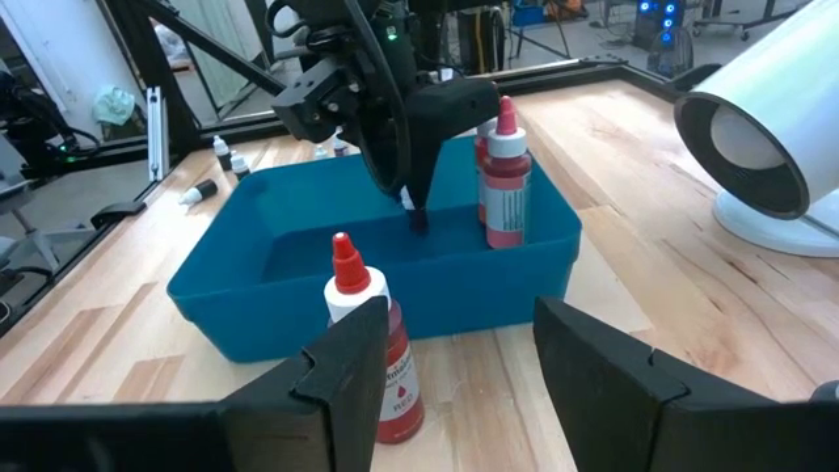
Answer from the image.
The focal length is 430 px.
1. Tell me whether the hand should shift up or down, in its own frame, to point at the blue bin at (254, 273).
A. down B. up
A. down
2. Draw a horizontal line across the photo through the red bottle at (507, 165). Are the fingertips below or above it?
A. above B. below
B. below
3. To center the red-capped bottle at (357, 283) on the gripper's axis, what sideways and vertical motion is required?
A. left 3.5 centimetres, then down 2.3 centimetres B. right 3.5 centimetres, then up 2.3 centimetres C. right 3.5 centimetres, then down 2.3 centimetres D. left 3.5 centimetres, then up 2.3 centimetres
A. left 3.5 centimetres, then down 2.3 centimetres
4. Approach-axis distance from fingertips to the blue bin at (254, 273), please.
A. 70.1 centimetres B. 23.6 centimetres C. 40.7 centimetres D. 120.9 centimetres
B. 23.6 centimetres
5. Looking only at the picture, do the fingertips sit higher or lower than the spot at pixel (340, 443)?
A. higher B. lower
A. higher
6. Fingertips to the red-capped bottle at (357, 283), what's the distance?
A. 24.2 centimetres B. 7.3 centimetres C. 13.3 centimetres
B. 7.3 centimetres
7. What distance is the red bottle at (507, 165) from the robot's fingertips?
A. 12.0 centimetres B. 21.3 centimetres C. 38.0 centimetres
B. 21.3 centimetres
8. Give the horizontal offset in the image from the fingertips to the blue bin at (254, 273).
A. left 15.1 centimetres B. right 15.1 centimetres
A. left 15.1 centimetres
